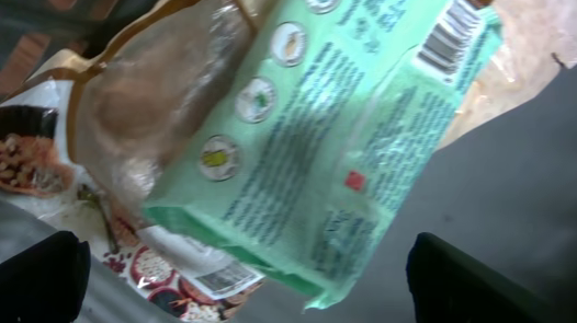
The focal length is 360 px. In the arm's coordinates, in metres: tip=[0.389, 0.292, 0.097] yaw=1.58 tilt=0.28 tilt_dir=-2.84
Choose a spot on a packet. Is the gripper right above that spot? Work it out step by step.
Packet: pixel (286, 184)
Going straight down, the gripper lands at: (234, 242)
Offset right in the picture: about 0.015 m
Offset up in the picture: about 0.016 m
Picture right, in the arm's axes = (cos(yaw), sin(yaw)) = (cos(1.58), sin(1.58)) = (-0.009, 1.000)
Picture up, in the arm's axes = (-sin(yaw), cos(yaw)) = (-1.000, -0.009)
Move = offset right * picture right + offset up * picture up = 0.015 * (-0.009, 1.000) + 0.016 * (-1.000, -0.009) = (-0.016, 0.015) m
Target = tip + move = (0.389, 0.292) + (-0.016, 0.015) = (0.373, 0.307) m
Length of the move = sqrt((-0.016)^2 + 0.015^2) = 0.022 m
Lined up (within 0.02 m)? 0.022 >= 0.02, so no
